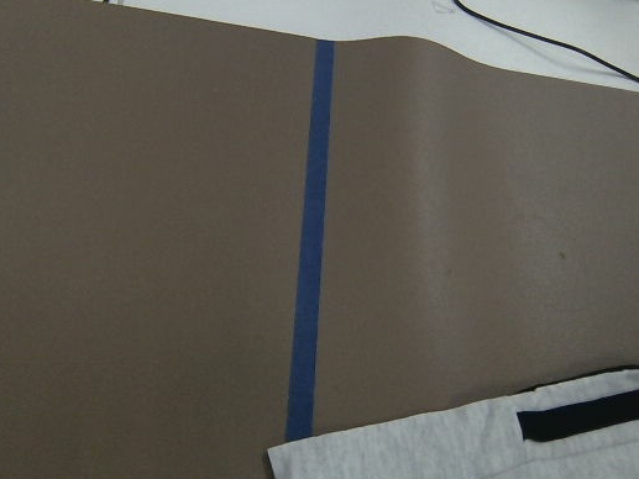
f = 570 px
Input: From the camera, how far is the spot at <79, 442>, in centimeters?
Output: About 20.1 centimeters.
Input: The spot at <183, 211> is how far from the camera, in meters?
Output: About 0.252 meters.
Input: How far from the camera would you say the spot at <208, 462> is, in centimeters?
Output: About 20.7 centimeters.
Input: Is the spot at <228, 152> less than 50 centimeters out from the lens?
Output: Yes.
